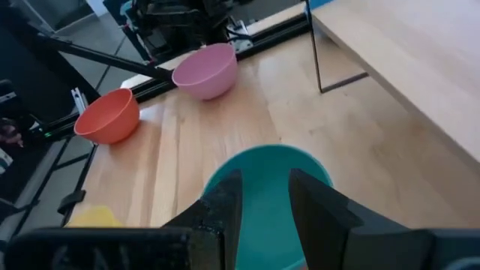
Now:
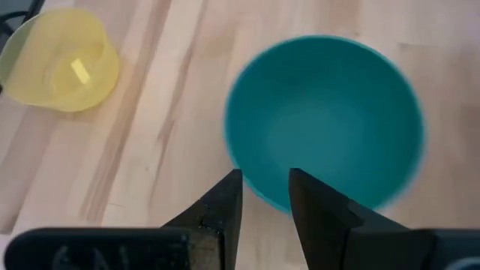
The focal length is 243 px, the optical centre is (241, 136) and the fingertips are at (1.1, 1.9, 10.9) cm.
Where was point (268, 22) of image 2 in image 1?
[221, 158]
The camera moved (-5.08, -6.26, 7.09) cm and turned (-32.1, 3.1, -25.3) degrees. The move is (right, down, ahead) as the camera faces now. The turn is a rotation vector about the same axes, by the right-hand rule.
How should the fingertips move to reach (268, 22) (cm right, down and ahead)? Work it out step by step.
Same point in image 1: (221, 158)
Lens distortion: small
With the camera's turn undone = (221, 158) rotated by (32.1, -3.1, 25.3) degrees = (229, 1)
Parallax in x = 229 − 268 = -39 px
Pixels from centre = 229 − 241 = -12 px
Depth = (focal length × move right − pixels from centre × move ahead) / parallax = (243 × (-5.08) − (-12) × 7.09) / (-39) = (-1234.44 − (-85.08)) / (-39) = -1149.36 / (-39) = 29.5 cm
Right of the camera = (x − centre x) × depth / focal length = (268 − 241) × 29.5 / 243 = 3.3 cm
Down from the camera = (y − centre y) × depth / focal length = (22 − 136) × 29.5 / 243 = -13.8 cm
From the fingertips = (right, down, depth) − fingertips = (3.3, -13.8, 29.5) − (1.1, 1.9, 10.9) = (2.2, -15.7, 18.6) cm
Between the fingers? no
